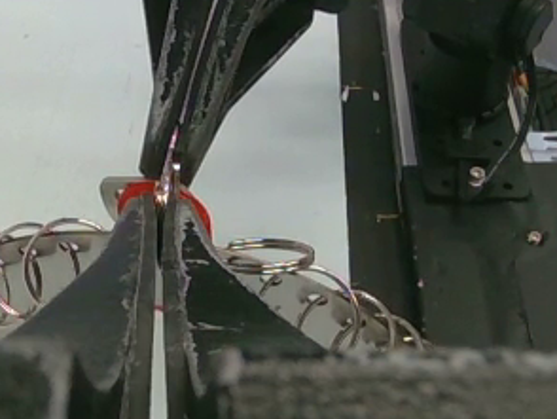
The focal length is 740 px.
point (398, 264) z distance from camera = 50.9 centimeters
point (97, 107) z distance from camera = 59.1 centimeters
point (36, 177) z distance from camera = 54.0 centimeters
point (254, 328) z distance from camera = 8.7 centimeters
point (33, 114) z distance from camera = 58.3 centimeters
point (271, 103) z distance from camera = 60.1 centimeters
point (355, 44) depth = 64.8 centimeters
